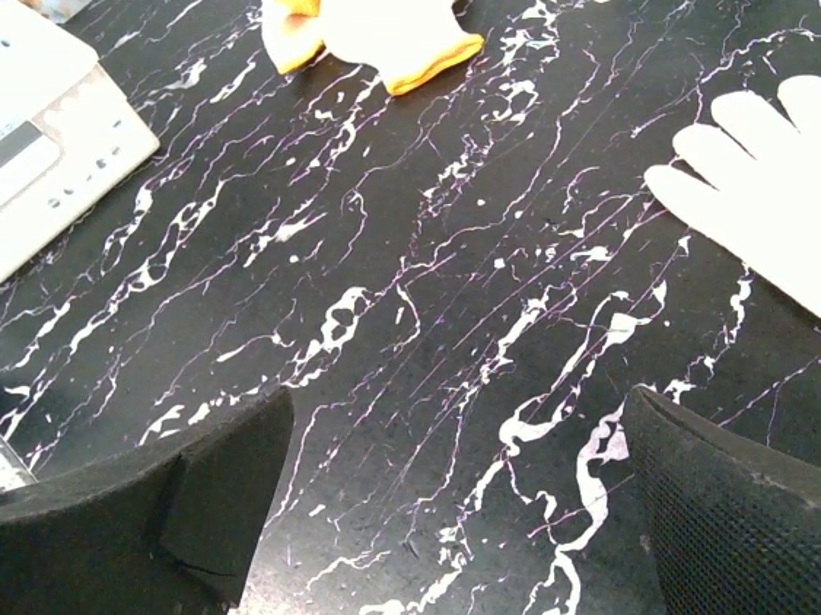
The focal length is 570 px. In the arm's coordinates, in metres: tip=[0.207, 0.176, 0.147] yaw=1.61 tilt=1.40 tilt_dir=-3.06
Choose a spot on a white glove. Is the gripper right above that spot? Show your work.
White glove: pixel (802, 197)
Going straight down, the gripper lands at: (529, 511)
Offset right in the picture ≈ 0.155 m
Offset up in the picture ≈ 0.152 m
Picture right, in the arm's axes = (cos(yaw), sin(yaw)) = (cos(1.61), sin(1.61)) = (-0.039, 0.999)
Picture up, in the arm's axes = (-sin(yaw), cos(yaw)) = (-0.999, -0.039)
Move = offset right · picture right + offset up · picture up = 0.155 · (-0.039, 0.999) + 0.152 · (-0.999, -0.039) = (-0.158, 0.149) m
Goal = tip + move = (0.207, 0.176) + (-0.158, 0.149) = (0.049, 0.325) m
Distance to move = √((-0.158)² + 0.149²) = 0.217 m
Lined up (within 0.02 m)? 0.217 ≥ 0.02, so no
